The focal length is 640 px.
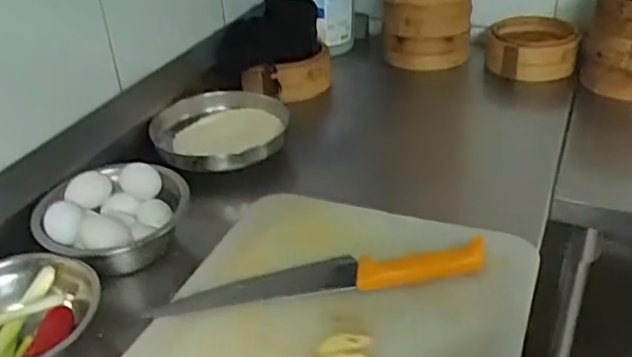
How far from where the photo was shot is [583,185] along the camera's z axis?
1.206 meters

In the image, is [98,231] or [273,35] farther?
[273,35]

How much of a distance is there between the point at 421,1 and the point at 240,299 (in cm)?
66.9

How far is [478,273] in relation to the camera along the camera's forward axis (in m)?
0.654

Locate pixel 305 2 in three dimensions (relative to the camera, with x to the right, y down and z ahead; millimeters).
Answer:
(-17, -300, 1097)

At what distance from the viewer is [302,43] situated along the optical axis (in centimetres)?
109.0

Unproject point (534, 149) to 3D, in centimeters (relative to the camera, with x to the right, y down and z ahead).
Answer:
(40.6, -5.4, 118.9)

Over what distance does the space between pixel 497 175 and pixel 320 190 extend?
0.361 m

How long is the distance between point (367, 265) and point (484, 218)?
79.5 centimetres

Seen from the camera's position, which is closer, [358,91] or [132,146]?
[132,146]

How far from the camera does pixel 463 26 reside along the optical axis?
1.185 metres

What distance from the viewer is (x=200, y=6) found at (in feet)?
3.835

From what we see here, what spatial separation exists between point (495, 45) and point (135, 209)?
71.0 cm

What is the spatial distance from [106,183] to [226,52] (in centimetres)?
34.7

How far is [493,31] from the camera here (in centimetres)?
115.6

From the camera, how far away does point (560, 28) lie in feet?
3.728

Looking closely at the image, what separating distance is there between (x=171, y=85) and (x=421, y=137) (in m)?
0.443

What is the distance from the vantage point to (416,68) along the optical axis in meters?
1.172

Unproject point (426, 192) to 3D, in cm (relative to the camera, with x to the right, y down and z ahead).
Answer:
(22.8, 2.9, 131.9)

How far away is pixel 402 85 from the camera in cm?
117.7

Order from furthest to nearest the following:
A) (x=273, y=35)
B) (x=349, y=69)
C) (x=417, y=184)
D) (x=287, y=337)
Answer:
1. (x=417, y=184)
2. (x=349, y=69)
3. (x=273, y=35)
4. (x=287, y=337)

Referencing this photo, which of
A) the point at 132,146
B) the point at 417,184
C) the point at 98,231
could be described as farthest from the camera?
the point at 417,184

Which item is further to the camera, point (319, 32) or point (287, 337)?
point (319, 32)
